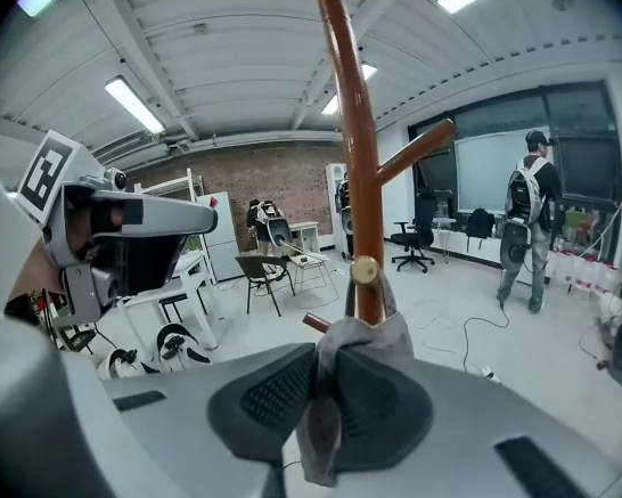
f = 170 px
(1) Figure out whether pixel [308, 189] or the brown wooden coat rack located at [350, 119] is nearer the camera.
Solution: brown wooden coat rack located at [350, 119]
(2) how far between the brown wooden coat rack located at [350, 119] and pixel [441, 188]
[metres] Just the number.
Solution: 3.45
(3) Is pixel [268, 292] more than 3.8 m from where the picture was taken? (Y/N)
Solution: N
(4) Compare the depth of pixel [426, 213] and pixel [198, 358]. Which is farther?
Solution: pixel [426, 213]
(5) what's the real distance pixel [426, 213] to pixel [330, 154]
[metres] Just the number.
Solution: 2.37
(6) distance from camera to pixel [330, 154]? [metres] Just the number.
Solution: 3.38
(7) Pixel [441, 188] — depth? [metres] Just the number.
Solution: 2.53
